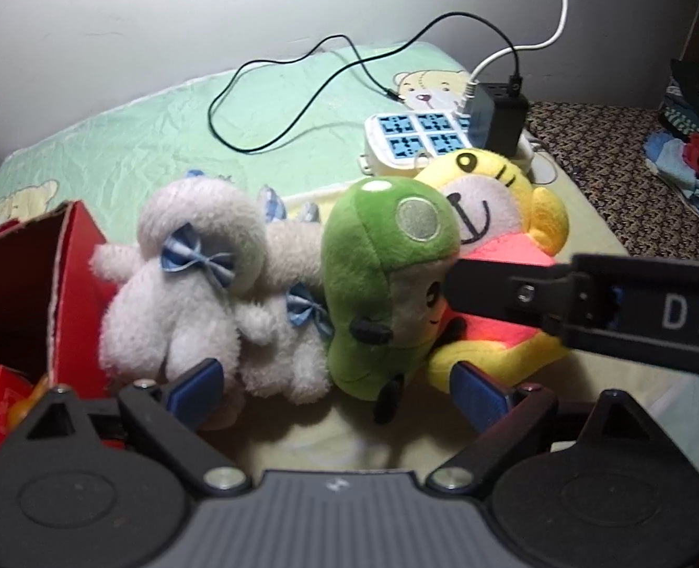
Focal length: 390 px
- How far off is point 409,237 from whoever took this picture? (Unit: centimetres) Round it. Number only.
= 18
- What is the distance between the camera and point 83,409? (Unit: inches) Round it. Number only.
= 3
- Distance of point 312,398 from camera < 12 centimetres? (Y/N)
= N
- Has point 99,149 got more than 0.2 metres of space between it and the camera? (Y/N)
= Y
